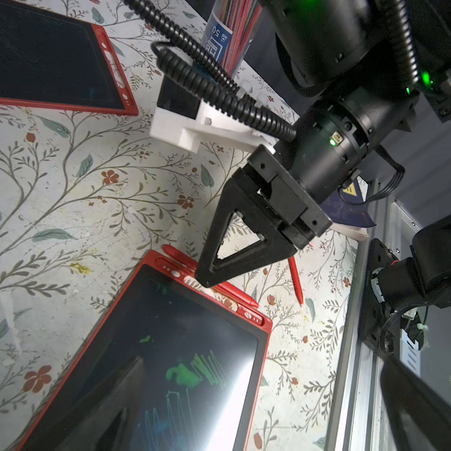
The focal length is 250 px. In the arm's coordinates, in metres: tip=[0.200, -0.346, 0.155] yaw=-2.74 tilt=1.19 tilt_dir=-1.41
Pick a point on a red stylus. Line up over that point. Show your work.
Red stylus: pixel (232, 289)
Going straight down, the gripper lands at: (166, 399)
Offset right in the image ≈ 0.047 m
Offset up in the image ≈ 0.093 m
Image right, in the arm's axes = (cos(yaw), sin(yaw)) = (cos(-2.74), sin(-2.74)) = (-0.920, -0.391)
Image up, in the arm's axes = (-sin(yaw), cos(yaw)) = (0.391, -0.920)
Move = offset right × image right + offset up × image up = 0.047 × (-0.920, -0.391) + 0.093 × (0.391, -0.920) = (-0.007, -0.104) m
New position = tip + move = (0.200, -0.346) + (-0.007, -0.104) = (0.193, -0.450) m
Distance to move = √((-0.007)² + (-0.104)²) = 0.104 m
Already lined up (within 0.02 m)? 0.104 ≥ 0.02, so no
